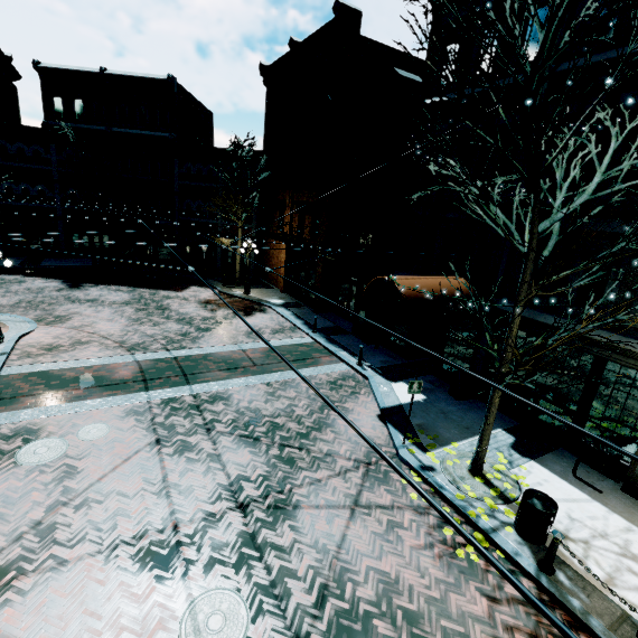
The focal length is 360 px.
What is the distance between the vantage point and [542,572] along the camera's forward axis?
6.80m

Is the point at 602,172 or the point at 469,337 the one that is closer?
the point at 602,172

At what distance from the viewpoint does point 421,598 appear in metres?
6.24

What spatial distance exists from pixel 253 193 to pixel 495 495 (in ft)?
82.5

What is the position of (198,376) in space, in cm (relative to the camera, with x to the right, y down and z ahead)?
(-433, 208, 1281)

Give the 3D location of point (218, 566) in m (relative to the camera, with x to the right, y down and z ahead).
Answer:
(-1.77, 4.37, 6.35)

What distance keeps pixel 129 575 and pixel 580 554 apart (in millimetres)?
8484

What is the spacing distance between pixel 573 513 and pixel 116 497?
10087mm

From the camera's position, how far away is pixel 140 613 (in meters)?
5.52

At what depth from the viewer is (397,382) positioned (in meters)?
13.8

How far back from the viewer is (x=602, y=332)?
31.1 feet

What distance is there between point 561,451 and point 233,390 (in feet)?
33.4

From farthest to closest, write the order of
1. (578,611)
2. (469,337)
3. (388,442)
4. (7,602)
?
(469,337) > (388,442) > (578,611) > (7,602)

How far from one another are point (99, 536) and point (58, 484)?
1.90m

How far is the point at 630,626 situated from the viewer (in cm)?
607

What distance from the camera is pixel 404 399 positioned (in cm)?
1259

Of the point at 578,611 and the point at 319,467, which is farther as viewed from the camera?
the point at 319,467

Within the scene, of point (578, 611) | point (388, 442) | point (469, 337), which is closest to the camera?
point (578, 611)

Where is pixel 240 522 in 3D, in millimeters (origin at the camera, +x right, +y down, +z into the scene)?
(-1599, 4109, 7267)

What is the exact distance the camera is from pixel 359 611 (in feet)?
19.4

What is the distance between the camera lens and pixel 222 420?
34.4ft

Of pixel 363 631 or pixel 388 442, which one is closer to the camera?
pixel 363 631

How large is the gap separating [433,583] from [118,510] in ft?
20.3
